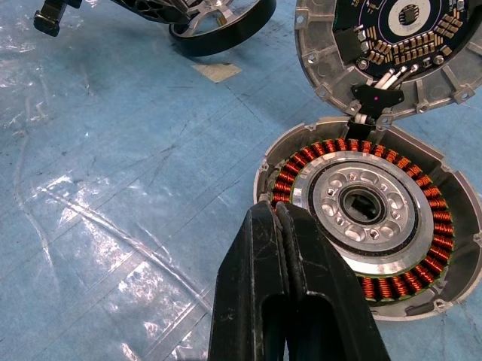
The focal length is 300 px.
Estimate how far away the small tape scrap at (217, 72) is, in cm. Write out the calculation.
Actual size ≈ 2.9 cm
Opposite edges: (200, 73), (239, 72)
Size in pixels = √((239 − 200)² + (73 − 72)²) = 39 px
Distance from the camera = focal length × actual size / size in pixels = 300 × 2.9 / 39 = 22.3 cm
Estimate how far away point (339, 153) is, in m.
0.148
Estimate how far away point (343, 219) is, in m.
0.127
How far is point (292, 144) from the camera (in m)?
0.151
